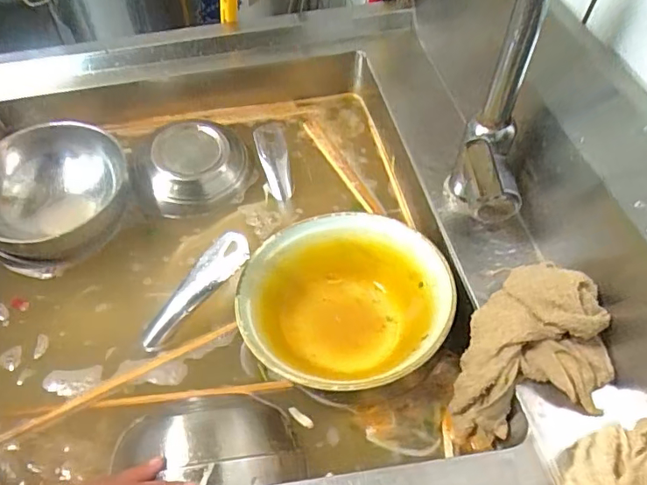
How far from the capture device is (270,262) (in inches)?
21.09

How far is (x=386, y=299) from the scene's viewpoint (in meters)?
0.543

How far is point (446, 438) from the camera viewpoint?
0.456 metres

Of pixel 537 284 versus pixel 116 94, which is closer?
pixel 537 284

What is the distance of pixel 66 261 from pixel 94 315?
75 mm

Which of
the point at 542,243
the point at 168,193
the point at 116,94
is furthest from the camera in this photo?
the point at 116,94

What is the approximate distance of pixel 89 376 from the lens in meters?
0.466

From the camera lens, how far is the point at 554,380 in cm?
40.7

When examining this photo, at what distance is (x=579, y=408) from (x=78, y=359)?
42.9 cm

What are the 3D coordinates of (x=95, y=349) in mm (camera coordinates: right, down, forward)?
(-224, 106, 482)

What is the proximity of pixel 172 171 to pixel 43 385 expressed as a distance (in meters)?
0.270

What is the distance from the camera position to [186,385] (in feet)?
1.532

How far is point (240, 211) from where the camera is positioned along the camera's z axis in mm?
592

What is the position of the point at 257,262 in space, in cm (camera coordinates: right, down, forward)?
(-6.9, 2.0, 52.9)

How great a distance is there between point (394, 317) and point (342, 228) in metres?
0.105

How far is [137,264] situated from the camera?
0.543 m

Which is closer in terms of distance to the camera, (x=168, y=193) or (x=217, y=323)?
(x=217, y=323)

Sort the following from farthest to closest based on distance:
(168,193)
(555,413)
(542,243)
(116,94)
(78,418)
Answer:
(116,94)
(168,193)
(542,243)
(78,418)
(555,413)

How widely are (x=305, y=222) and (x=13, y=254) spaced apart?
0.311 meters

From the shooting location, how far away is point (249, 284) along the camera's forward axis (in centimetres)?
52.5

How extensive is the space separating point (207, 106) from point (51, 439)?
18.11 inches

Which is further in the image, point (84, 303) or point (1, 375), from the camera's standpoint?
point (84, 303)

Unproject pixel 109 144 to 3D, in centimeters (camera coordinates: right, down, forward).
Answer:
(-25.5, -11.6, 58.2)
